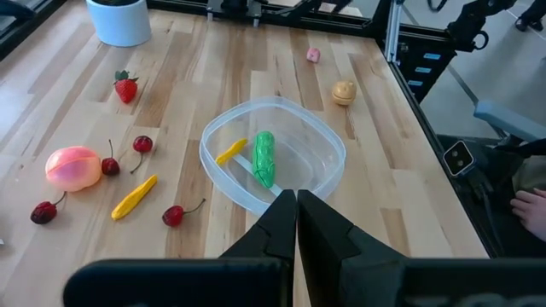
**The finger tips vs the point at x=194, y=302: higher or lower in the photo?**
higher

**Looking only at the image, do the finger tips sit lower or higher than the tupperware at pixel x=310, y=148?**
lower

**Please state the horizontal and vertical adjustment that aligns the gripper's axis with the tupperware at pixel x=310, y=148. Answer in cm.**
right 4.3 cm and down 8.1 cm

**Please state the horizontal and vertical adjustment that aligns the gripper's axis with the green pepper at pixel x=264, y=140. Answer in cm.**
left 2.6 cm and down 5.7 cm

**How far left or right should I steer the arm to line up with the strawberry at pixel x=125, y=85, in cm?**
left 24.1 cm

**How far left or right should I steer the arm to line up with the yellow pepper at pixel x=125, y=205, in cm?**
left 18.4 cm

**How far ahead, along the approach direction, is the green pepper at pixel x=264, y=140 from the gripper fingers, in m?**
approx. 0.278 m

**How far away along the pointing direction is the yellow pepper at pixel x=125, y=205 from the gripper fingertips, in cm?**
approx. 18.3 cm

